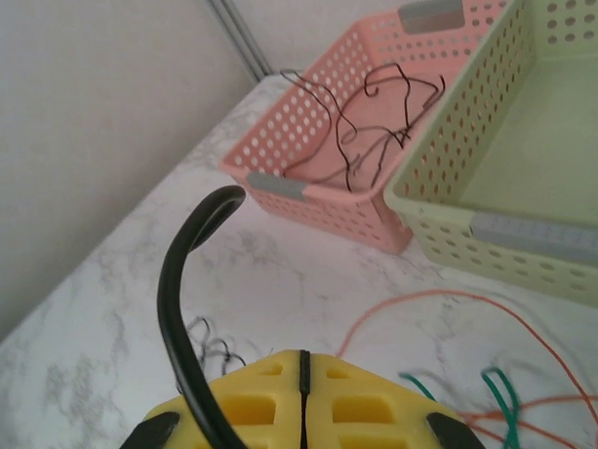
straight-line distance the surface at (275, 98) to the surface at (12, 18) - 393 mm
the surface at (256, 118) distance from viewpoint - 658 mm
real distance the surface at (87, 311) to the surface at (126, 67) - 412 mm
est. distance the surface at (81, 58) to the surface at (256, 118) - 289 mm
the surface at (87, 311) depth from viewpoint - 509 mm
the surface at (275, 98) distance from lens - 675 mm
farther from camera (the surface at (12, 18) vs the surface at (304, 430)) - the surface at (12, 18)
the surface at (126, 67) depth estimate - 657 mm
